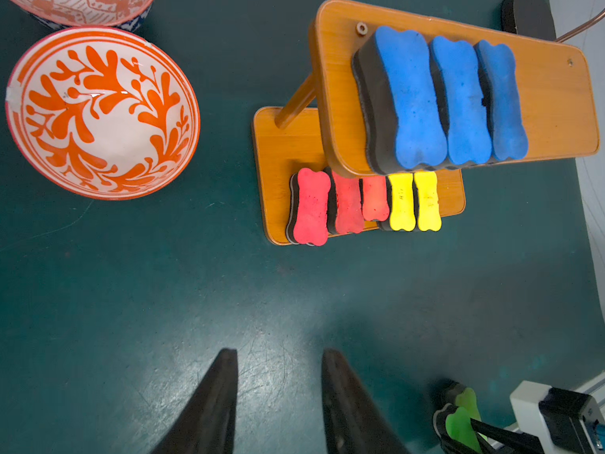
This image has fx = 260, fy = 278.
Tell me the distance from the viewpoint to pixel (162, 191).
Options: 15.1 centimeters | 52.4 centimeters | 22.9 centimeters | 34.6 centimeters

22.9 centimeters

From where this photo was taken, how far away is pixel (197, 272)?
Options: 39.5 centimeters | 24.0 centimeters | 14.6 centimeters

24.0 centimeters

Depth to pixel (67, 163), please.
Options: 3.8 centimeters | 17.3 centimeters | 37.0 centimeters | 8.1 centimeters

17.3 centimeters

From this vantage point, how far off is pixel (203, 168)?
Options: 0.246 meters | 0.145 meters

0.246 meters

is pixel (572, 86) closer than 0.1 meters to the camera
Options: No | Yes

No

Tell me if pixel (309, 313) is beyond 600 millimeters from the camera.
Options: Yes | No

No

